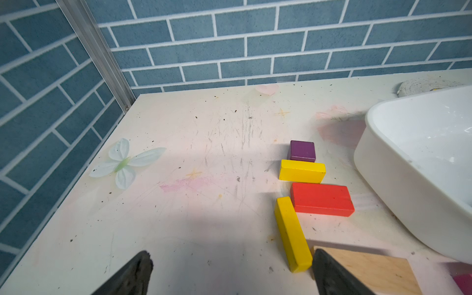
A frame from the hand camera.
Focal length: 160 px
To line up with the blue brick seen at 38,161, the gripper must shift left.
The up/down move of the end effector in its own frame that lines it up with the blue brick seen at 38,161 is 34mm down.
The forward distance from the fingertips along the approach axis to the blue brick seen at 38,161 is 170mm.
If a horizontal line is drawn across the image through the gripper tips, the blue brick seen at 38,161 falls above it.
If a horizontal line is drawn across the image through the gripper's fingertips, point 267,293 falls below it.
